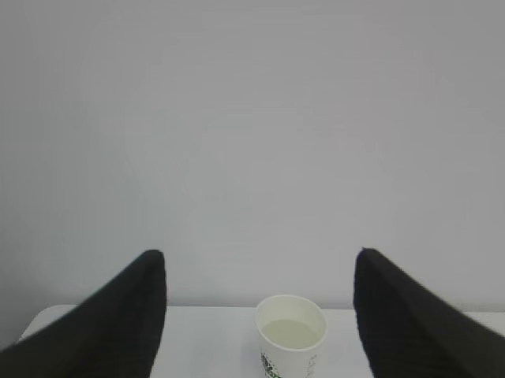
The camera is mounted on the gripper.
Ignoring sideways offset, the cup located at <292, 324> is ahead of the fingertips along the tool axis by 28.7 centimetres.
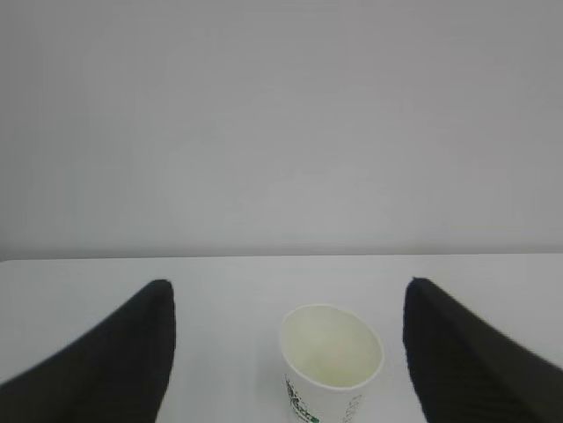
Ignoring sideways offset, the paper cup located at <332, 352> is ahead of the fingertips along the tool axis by 23.9 centimetres.
